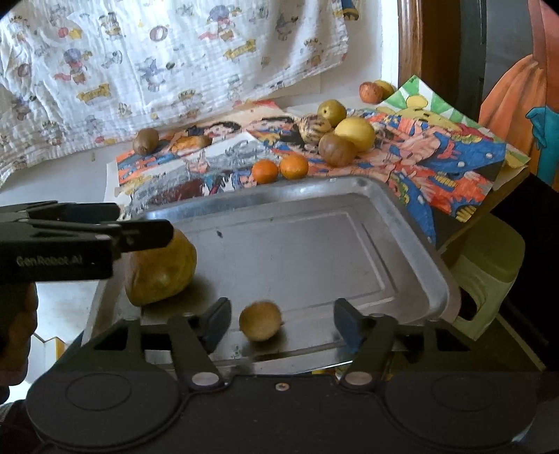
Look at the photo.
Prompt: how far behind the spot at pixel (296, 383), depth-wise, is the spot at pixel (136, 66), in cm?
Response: By about 30.4 cm.

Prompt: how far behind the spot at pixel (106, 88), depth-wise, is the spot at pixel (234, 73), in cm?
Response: By about 9.7 cm.

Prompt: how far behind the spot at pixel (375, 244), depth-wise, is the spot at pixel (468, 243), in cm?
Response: By about 33.2 cm.

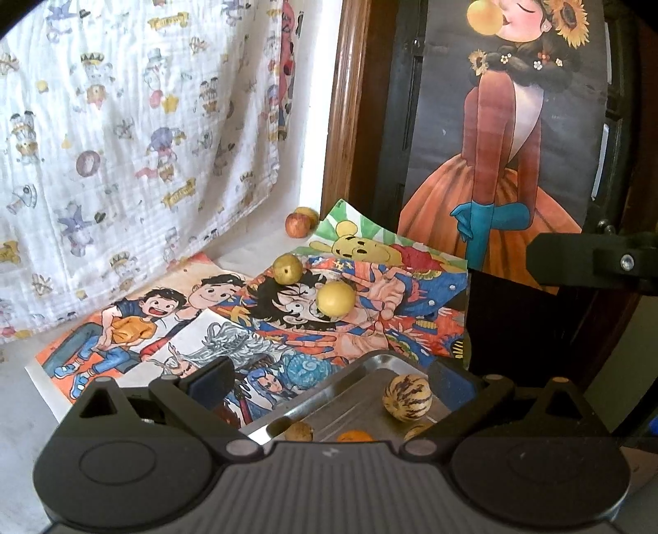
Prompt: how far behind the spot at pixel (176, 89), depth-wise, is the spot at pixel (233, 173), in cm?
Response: By about 20.1 cm.

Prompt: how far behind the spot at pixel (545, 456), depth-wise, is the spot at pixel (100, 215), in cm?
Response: By about 27.1 cm.

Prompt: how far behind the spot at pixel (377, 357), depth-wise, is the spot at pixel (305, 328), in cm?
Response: By about 6.6 cm.

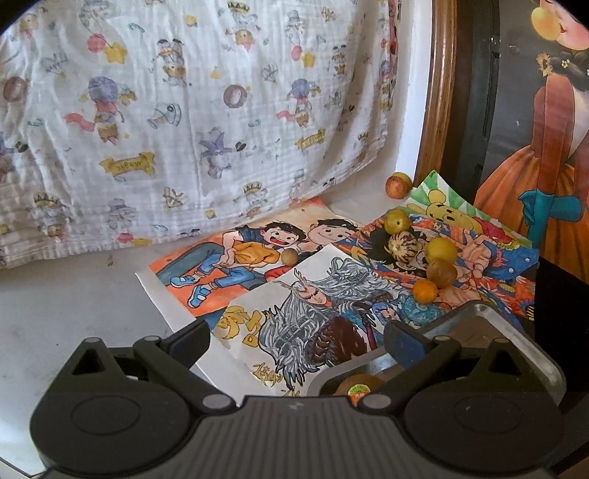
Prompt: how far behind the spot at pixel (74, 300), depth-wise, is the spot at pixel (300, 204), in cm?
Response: By about 25.9 cm.

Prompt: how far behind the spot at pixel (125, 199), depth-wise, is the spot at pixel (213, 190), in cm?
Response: By about 7.9 cm.

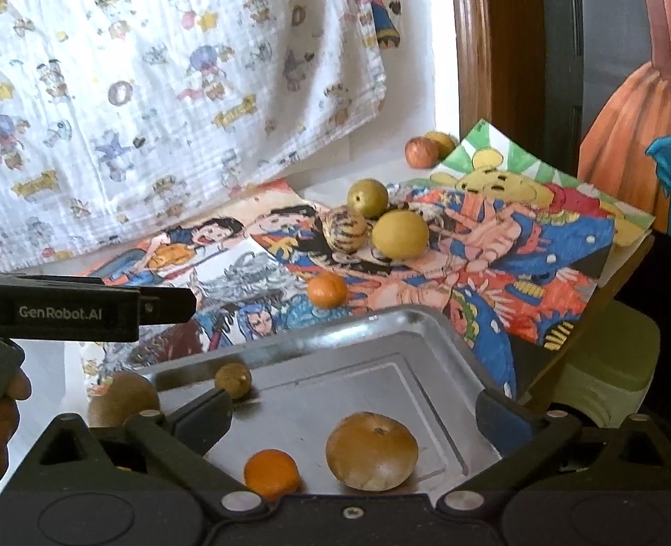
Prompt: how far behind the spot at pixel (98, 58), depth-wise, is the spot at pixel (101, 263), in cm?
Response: By about 13.1 cm.

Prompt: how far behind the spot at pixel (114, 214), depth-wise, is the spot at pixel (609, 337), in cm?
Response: By about 12.1 cm.

